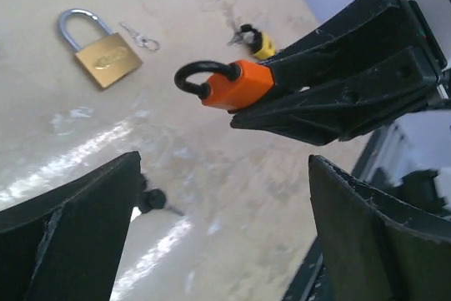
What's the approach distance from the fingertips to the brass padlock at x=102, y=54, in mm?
219 mm
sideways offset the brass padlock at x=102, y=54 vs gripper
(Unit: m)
left 0.153 m
